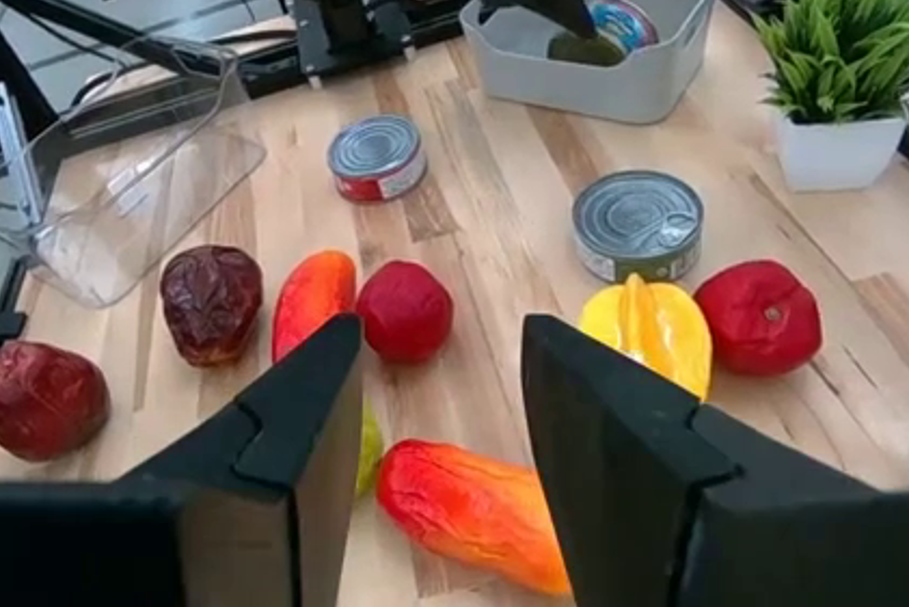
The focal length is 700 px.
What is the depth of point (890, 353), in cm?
40.6
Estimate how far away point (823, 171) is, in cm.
48.1
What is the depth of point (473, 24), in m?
0.65
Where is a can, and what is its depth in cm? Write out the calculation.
Pixel: (638, 210)
Edge pixels: (575, 226), (700, 226)
Apparent size = 700 - 575 = 125 px
True size: about 8.1 cm
Distance from the camera = focal length * true size / apparent size = 700 * 8.1 / 125 = 45.4 cm
